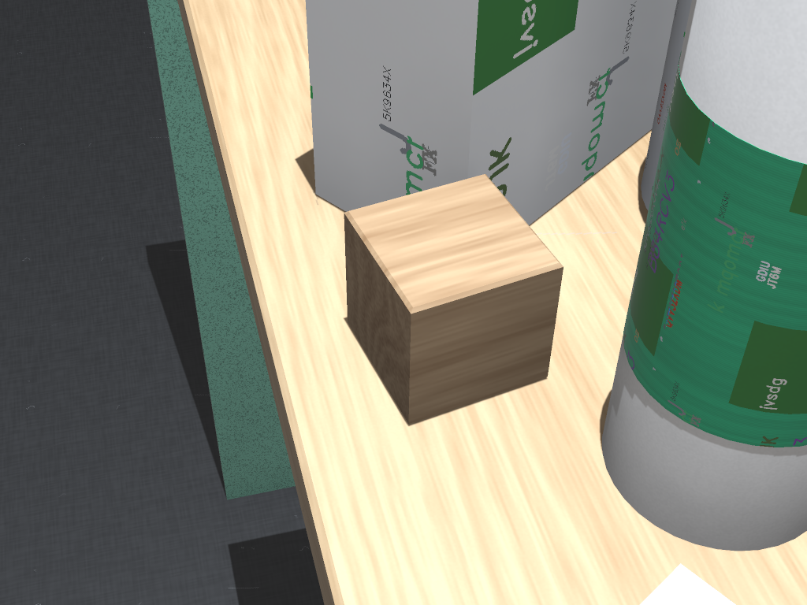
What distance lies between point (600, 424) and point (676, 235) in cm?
8.8

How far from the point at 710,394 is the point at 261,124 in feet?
0.720

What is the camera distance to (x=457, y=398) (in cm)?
30.5

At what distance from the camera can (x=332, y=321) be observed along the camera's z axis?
333 millimetres

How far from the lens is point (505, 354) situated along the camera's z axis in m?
0.302

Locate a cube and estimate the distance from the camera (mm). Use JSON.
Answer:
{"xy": [450, 295], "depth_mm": 278}

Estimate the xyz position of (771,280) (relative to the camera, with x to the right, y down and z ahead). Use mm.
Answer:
(71, -4, 218)

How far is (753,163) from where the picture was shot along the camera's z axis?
0.672ft

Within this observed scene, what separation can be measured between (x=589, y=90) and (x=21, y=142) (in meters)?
1.302

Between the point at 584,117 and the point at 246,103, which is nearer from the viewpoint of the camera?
the point at 584,117

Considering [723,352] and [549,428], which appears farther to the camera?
[549,428]

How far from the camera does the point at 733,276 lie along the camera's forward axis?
0.222 metres

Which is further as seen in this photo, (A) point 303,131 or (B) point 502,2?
(A) point 303,131

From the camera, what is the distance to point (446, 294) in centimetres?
27.9

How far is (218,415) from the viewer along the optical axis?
1.001 meters

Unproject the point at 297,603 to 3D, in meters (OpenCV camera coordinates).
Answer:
(-0.095, 0.270, 1.002)

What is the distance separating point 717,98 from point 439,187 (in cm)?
11.5

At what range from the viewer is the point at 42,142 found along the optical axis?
1.513 meters
